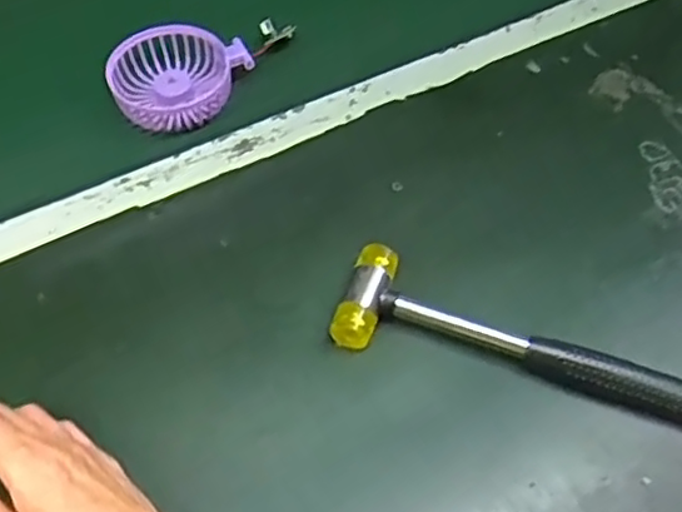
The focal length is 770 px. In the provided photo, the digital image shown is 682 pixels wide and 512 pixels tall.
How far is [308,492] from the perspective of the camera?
16.71 inches

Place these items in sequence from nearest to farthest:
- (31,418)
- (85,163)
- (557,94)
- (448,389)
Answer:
(31,418)
(448,389)
(557,94)
(85,163)

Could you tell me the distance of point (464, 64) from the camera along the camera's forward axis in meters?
0.593

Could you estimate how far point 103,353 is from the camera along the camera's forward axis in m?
0.466

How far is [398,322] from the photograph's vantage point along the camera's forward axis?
1.497 feet

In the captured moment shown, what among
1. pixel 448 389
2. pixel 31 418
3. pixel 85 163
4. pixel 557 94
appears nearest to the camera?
pixel 31 418

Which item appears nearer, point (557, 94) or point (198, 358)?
point (198, 358)

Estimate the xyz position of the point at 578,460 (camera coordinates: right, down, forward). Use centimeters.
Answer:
(12.9, 11.1, 41.6)

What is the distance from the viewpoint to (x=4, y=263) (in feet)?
1.558

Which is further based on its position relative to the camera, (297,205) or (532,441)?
(297,205)

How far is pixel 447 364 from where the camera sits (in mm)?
444

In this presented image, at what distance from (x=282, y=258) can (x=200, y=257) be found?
0.167 feet

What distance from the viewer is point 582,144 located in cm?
56.8

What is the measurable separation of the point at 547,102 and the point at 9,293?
39.9cm

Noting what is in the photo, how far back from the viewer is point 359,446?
0.429 metres

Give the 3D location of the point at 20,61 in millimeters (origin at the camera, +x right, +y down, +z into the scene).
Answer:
(-305, -185, 747)

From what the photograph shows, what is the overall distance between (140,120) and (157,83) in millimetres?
41

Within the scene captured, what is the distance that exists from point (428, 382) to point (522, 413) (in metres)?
0.055

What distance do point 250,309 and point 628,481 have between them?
0.236 metres

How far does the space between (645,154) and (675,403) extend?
0.199m

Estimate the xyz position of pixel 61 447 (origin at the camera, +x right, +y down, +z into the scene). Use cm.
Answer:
(-13.0, 8.9, 36.5)

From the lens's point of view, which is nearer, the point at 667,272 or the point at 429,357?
the point at 429,357

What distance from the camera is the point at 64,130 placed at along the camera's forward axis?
752 millimetres
